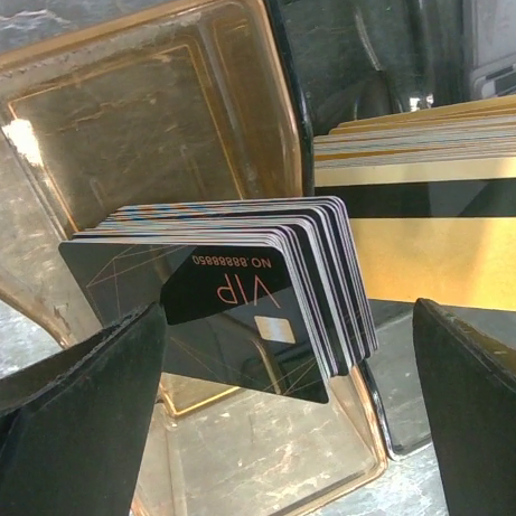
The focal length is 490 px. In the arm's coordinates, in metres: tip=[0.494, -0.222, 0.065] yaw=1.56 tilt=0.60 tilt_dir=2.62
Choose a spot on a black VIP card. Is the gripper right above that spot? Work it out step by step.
Black VIP card: pixel (222, 285)
Going straight down, the gripper lands at: (288, 309)
Error right in the image: about -0.021 m
Error up in the image: about 0.014 m
Image right, in the arm's axes = (cos(yaw), sin(yaw)) = (cos(1.56), sin(1.56)) = (0.011, 1.000)
Image up, in the arm's axes = (-sin(yaw), cos(yaw)) = (-1.000, 0.011)
Move = error right * image right + error up * image up = -0.021 * (0.011, 1.000) + 0.014 * (-1.000, 0.011) = (-0.014, -0.021) m
Goal = tip + move = (0.494, -0.222) + (-0.014, -0.021) = (0.480, -0.243) m
Length of the move = sqrt((-0.014)^2 + (-0.021)^2) = 0.025 m
Lined up (within 0.02 m)? 0.025 >= 0.02, so no
